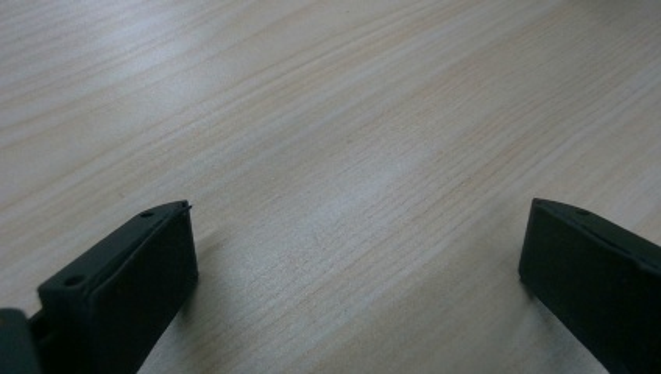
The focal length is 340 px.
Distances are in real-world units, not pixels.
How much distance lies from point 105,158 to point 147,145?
0.015 m

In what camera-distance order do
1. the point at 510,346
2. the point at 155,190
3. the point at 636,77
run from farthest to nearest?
the point at 636,77 → the point at 155,190 → the point at 510,346

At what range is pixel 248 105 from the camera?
13.1cm

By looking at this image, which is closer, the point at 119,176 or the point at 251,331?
the point at 251,331

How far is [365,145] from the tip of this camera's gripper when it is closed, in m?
0.024

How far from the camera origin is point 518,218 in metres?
0.111

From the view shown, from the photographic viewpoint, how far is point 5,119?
0.126 meters

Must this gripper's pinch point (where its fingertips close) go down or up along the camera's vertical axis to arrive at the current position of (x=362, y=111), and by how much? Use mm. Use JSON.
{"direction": "up", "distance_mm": 36}

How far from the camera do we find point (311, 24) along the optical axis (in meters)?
0.152

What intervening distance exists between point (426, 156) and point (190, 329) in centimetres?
9.2

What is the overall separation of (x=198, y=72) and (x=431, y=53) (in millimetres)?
97

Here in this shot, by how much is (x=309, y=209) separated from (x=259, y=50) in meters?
0.077

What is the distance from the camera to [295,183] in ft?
0.378

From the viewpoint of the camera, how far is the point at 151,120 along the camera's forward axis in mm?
127

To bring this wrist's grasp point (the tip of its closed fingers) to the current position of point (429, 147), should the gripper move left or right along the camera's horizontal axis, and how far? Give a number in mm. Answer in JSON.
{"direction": "right", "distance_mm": 26}

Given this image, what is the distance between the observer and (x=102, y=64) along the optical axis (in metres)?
0.140

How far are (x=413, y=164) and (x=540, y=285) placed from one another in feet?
0.175

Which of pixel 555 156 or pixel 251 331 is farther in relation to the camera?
pixel 555 156

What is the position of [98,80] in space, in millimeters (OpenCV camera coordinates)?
(-94, -43, 136)

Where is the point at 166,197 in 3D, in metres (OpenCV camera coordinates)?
(-0.055, 0.003, 0.113)

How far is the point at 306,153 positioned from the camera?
0.121m

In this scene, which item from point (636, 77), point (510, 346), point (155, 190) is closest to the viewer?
point (510, 346)

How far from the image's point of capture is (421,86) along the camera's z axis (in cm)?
13.5

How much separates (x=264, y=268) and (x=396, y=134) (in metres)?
0.066

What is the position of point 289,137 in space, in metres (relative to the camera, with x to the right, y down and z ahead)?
(-0.015, -0.018, 0.124)

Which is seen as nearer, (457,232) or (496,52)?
(457,232)

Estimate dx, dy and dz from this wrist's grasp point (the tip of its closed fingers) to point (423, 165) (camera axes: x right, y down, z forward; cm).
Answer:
(2.3, -1.5, 0.5)
